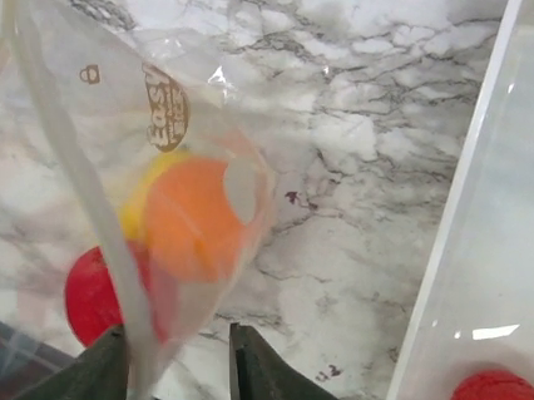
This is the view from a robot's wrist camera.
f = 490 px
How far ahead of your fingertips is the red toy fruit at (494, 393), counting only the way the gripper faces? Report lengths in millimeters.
51 millimeters
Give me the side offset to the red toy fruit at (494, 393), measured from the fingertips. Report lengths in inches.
right: 7.2 inches
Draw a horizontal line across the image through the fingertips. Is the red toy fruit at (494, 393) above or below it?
below
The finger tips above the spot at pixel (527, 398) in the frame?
yes
